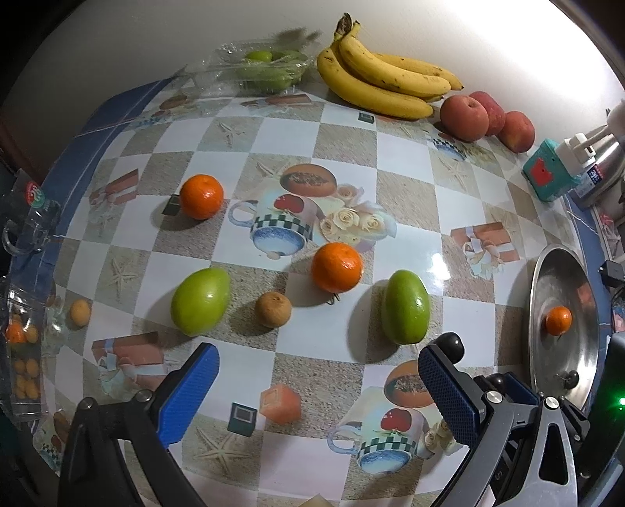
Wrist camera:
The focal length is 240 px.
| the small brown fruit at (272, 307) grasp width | 24mm |
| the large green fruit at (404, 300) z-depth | 150mm |
